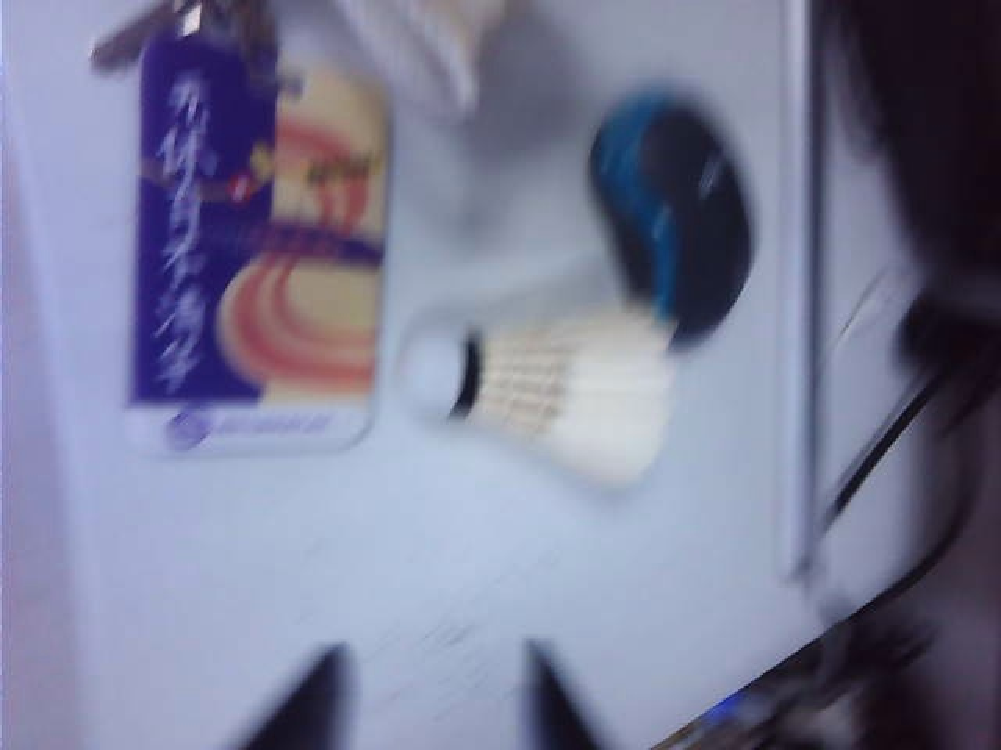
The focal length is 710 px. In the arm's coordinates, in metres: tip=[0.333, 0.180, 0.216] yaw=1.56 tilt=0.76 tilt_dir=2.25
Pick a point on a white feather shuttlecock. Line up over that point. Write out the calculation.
White feather shuttlecock: pixel (579, 389)
Spot straight below the gripper: (207, 460)
Offset right in the image ≈ 0.134 m
Offset up in the image ≈ 0.013 m
Image right, in the arm's axes = (cos(yaw), sin(yaw)) = (cos(1.56), sin(1.56)) = (0.011, 1.000)
Image up, in the arm's axes = (-sin(yaw), cos(yaw)) = (-1.000, 0.011)
Move = offset right × image right + offset up × image up = 0.134 × (0.011, 1.000) + 0.013 × (-1.000, 0.011) = (-0.012, 0.134) m
Target = tip + move = (0.333, 0.180) + (-0.012, 0.134) = (0.321, 0.314) m
Length of the move = √((-0.012)² + 0.134²) = 0.135 m
Lined up before moving (within 0.02 m)? 0.135 ≥ 0.02, so no
